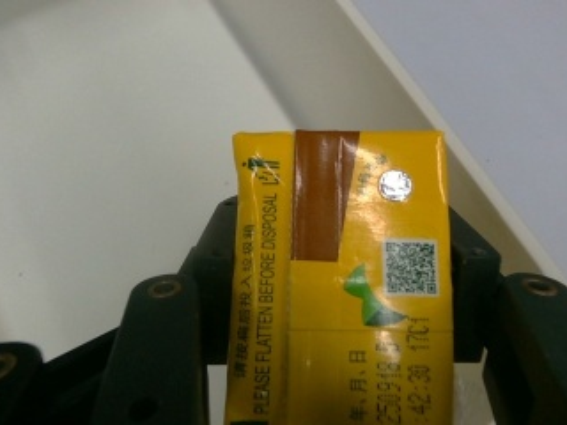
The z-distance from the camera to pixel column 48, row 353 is 18.3 centimetres.
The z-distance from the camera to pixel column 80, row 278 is 19.2 centimetres.
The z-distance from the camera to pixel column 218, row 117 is 21.3 centimetres.
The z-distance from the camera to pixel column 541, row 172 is 20.1 centimetres.
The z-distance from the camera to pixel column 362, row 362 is 6.9 centimetres.
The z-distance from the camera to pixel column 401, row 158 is 7.7 centimetres.
